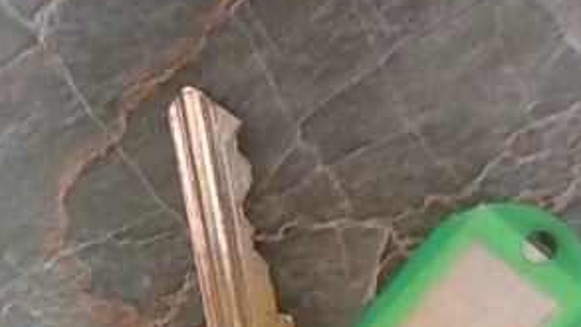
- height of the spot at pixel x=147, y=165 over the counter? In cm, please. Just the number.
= 0.0
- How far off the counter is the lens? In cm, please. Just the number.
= 8.6
